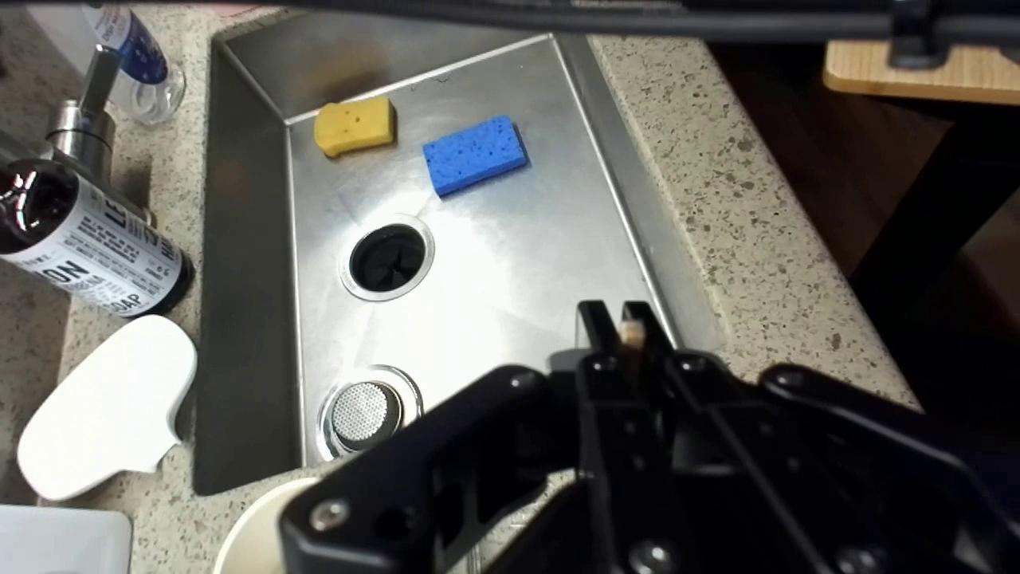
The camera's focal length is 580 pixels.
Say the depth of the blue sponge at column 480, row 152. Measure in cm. Approximately 68.3 centimetres.
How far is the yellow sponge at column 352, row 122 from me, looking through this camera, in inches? Close to 29.1 inches.
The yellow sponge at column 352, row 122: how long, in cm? 10.5 centimetres or so.
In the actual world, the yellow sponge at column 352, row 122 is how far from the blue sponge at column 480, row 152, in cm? It's about 18.1 centimetres.
